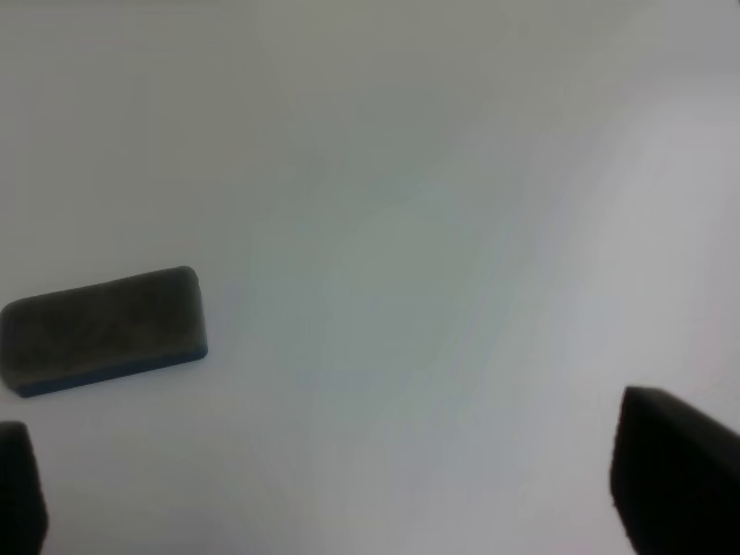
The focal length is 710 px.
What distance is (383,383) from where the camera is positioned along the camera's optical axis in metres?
0.41

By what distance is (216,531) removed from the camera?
364 millimetres

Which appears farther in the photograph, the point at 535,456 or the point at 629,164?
the point at 629,164

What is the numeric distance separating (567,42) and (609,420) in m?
0.33

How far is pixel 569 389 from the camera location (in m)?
0.41

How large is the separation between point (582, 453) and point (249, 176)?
28.2cm

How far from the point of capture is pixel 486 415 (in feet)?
1.31

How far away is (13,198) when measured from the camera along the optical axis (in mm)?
477

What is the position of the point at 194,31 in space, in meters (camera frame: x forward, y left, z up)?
(0.575, 0.146, 0.209)

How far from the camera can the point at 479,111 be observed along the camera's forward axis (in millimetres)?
533

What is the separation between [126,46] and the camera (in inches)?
22.16

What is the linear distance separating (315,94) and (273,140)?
0.185 ft

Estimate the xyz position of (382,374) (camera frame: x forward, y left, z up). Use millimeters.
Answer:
(414, -3, -48)

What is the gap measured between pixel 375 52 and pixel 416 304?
237 mm

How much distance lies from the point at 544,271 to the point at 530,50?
0.21m

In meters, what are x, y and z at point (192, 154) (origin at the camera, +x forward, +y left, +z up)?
(0.503, 0.130, 0.097)

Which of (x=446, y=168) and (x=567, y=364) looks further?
(x=446, y=168)

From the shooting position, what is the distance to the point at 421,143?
0.51 metres

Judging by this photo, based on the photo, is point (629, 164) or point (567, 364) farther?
point (629, 164)

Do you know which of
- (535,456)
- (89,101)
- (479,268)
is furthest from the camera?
(89,101)

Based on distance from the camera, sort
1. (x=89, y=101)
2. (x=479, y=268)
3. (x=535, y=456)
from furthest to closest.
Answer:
(x=89, y=101), (x=479, y=268), (x=535, y=456)

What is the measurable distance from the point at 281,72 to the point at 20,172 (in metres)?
0.20

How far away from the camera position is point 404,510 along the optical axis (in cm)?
37.1
